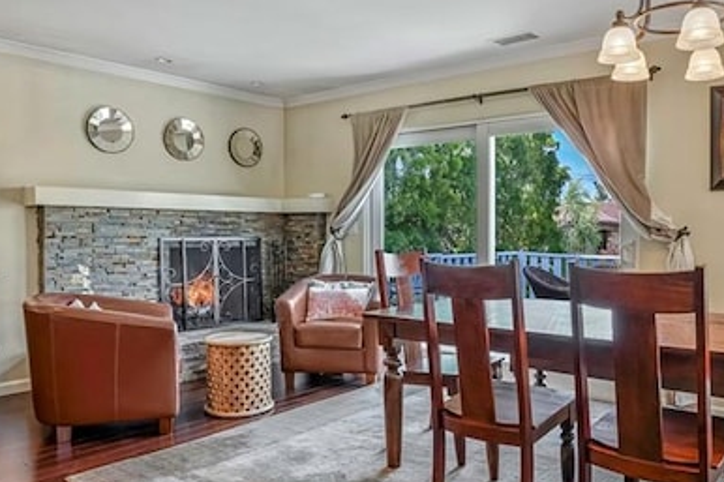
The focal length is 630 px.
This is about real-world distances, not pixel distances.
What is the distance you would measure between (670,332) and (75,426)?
121 inches

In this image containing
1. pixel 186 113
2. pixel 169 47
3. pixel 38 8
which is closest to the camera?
pixel 38 8

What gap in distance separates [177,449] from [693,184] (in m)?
3.35

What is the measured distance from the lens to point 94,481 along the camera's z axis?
2.97m

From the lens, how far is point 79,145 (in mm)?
5063

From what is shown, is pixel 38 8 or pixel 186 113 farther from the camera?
pixel 186 113

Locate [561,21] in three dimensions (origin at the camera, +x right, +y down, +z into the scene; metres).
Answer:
(1.25, -1.36, 3.82)

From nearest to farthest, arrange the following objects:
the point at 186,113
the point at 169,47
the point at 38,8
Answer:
1. the point at 38,8
2. the point at 169,47
3. the point at 186,113

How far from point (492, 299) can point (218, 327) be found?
12.4 feet

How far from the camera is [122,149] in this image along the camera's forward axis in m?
5.28

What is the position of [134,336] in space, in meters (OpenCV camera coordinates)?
(-1.21, 0.52, 3.53)

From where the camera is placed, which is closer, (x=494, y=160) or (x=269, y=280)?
(x=494, y=160)

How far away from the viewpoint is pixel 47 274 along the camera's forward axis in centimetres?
473

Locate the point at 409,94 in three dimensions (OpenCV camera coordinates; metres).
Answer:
(0.42, -1.23, 5.32)

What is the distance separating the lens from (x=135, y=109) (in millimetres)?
5371

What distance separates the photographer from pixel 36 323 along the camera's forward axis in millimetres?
3529

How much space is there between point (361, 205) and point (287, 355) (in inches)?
64.8

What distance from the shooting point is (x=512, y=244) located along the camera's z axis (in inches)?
187

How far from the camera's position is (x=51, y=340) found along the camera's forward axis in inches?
137

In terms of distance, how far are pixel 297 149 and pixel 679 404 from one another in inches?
165

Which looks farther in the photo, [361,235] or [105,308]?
[361,235]

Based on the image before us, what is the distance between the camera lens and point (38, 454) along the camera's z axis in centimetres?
338

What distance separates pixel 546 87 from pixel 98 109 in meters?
3.42
